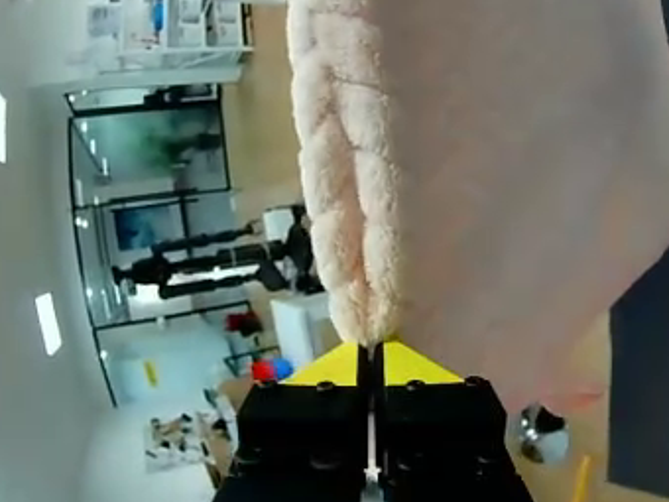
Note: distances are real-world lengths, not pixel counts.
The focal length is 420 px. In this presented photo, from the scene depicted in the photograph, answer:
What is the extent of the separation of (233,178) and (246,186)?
0.531 meters

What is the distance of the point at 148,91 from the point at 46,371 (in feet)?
10.828

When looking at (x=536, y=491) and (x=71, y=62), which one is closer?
(x=536, y=491)

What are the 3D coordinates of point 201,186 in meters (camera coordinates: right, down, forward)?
(-1.611, -0.742, 4.824)

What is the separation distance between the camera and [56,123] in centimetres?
370.8

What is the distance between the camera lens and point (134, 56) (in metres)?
3.221

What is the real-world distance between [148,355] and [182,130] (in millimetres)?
2715

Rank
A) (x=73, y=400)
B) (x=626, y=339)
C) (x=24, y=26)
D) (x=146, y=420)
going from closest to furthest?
1. (x=626, y=339)
2. (x=24, y=26)
3. (x=73, y=400)
4. (x=146, y=420)

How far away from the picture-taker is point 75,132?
4009mm

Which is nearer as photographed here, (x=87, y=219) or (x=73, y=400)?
(x=73, y=400)

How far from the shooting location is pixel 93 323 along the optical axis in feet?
13.999

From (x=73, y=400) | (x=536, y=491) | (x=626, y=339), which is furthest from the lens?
(x=73, y=400)

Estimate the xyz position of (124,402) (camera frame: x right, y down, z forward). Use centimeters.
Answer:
(-249.8, 190.2, 433.8)

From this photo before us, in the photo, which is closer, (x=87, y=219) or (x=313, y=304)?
(x=313, y=304)

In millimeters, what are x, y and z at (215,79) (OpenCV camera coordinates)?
(-1275, -1740, 3967)

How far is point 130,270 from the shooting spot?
2511mm

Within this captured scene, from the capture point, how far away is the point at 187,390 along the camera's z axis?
15.094ft

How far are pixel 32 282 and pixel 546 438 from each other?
12.835ft

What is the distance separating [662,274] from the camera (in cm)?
38.5

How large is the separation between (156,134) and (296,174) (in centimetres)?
237.2

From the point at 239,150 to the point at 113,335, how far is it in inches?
104.63

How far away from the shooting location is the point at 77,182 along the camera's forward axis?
162.74 inches

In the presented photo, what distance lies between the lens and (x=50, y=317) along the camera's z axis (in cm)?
334.7
